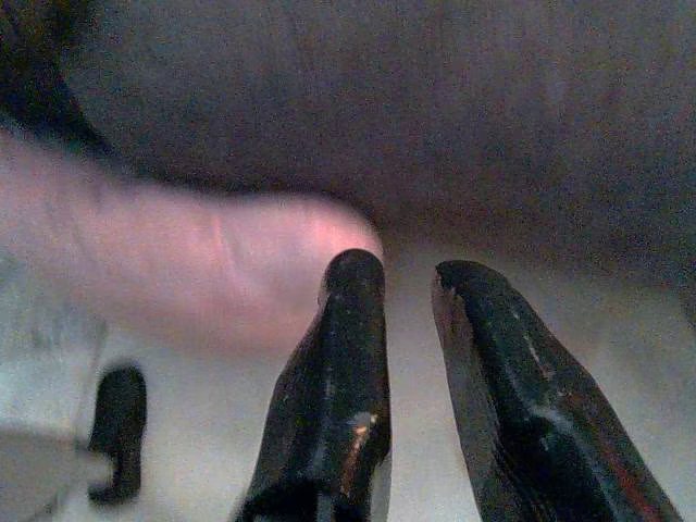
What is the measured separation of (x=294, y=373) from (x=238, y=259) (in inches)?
12.70

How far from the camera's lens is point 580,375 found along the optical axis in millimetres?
63

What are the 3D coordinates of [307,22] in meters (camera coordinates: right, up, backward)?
(-0.025, 0.139, -0.268)

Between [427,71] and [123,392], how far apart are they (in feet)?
1.985

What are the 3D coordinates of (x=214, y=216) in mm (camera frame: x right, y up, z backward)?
(-115, 30, -381)

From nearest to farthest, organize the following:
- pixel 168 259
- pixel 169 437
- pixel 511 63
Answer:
pixel 511 63, pixel 168 259, pixel 169 437

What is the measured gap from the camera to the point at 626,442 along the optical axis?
2.27 inches

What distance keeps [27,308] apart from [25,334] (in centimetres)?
4.1

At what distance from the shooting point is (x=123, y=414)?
2.038 ft

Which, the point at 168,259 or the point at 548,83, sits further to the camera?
the point at 168,259

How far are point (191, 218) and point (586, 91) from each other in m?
0.310

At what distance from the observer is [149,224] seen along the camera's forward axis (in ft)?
1.268

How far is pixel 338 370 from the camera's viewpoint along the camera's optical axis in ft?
0.201

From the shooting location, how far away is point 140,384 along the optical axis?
64.9 cm

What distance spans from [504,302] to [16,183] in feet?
1.510

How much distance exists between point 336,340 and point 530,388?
28 millimetres

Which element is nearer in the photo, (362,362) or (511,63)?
(362,362)

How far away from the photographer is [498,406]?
62 millimetres

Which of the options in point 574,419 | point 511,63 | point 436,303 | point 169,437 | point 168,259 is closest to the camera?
point 574,419

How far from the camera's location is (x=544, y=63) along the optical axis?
26.3 cm

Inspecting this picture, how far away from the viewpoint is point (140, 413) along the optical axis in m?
0.638

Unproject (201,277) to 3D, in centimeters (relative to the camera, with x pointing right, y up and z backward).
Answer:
(-12.9, -2.3, -39.1)

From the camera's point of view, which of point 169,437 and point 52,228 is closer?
point 52,228
